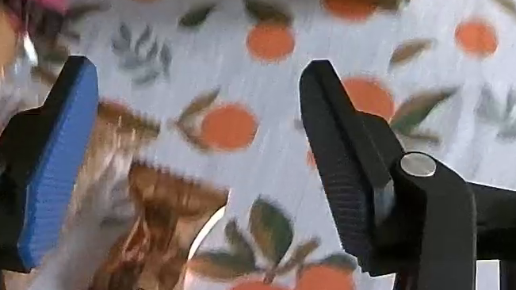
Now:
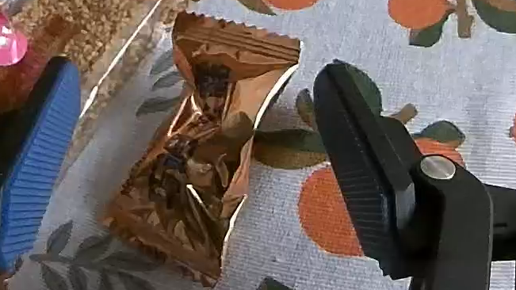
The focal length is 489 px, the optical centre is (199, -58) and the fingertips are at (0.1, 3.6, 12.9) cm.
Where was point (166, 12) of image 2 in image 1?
[122, 148]
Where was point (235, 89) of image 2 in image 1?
[175, 226]
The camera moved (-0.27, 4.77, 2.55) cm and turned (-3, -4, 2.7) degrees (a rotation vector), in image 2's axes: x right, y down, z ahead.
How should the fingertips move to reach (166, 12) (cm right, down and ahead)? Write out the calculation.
Match in image 1: (122, 148)
Lens distortion: too large to triangulate
Depth ≈ 14.7 cm
Right of the camera = (x − centre x) × depth / focal length = (166 − 199) × 14.7 / 489 = -1.0 cm
Down from the camera = (y − centre y) × depth / focal length = (12 − (-58)) × 14.7 / 489 = 2.1 cm
Offset = (right, down, depth) − fingertips = (-1.0, 2.1, 14.7) − (0.1, 3.6, 12.9) = (-1.1, -1.5, 1.8) cm
Between the fingers? no
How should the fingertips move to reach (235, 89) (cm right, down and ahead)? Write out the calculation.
Match in image 1: (175, 226)
Lens distortion: too large to triangulate
Depth ≈ 9.9 cm
Right of the camera = (x − centre x) × depth / focal length = (235 − 199) × 9.9 / 489 = 0.7 cm
Down from the camera = (y − centre y) × depth / focal length = (89 − (-58)) × 9.9 / 489 = 3.0 cm
Offset = (right, down, depth) − fingertips = (0.7, 3.0, 9.9) − (0.1, 3.6, 12.9) = (0.6, -0.6, -3.0) cm
Between the fingers? maybe
